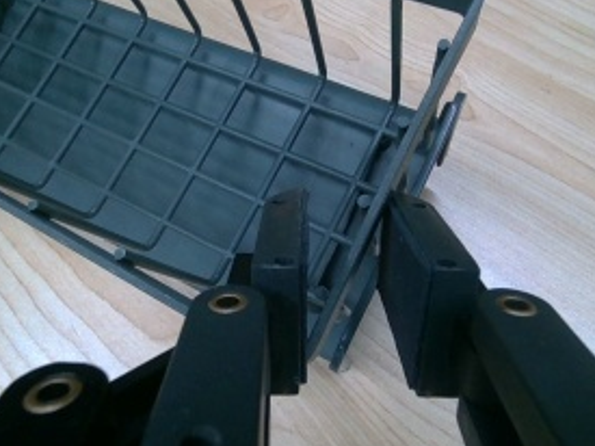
How much is the distance from pixel x=210, y=3 to pixel x=219, y=258, in cm?
17 centimetres

How much is the distance from pixel x=146, y=92 to pixel x=301, y=215, in cm?
15 centimetres

How much is the distance from pixel x=163, y=46 to pixel x=135, y=291, in cm?
11 centimetres

distance from camera to pixel x=210, y=3, in cm?
27 centimetres

depth from camera for pixel x=219, y=258
Answer in cm.
18 centimetres

What's the depth to pixel x=135, y=291, in cm?
21 centimetres

